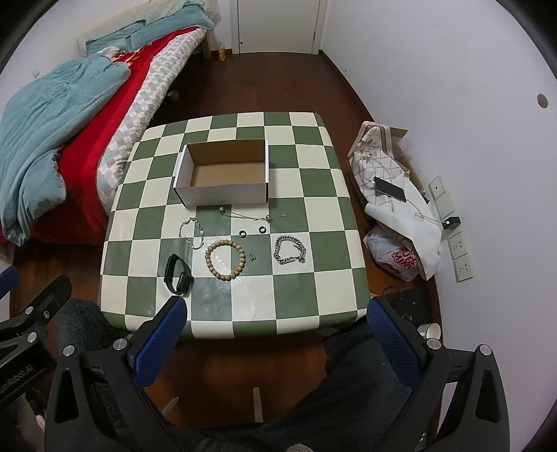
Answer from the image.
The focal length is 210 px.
For the log: distance between the point at [237, 279] and the point at [295, 53], in centimetres? Tell me briefly. -> It's about 256.1 centimetres.
Quick one: depth of the point at [331, 188], in centimetres? Tell me briefly. -> Estimated at 46.9 centimetres.
does the camera sit more than 74 centimetres from the point at [295, 53]
True or false? -> True.
How far back from the lens is the point at [202, 87], in centimetres? Tell me briefly. -> That's 136.2 centimetres.
Guess how far the point at [209, 313] is from the lens. In centimetres, please. Tell me briefly. -> Looks like 35.5 centimetres.
In terms of depth, which comes first from the camera: the point at [363, 299] or the point at [335, 109]? Tell me briefly. -> That's the point at [363, 299].
At what distance from the camera does the point at [237, 279] appear, in centimetres? Tell me briefly. -> 38.3 centimetres or so.
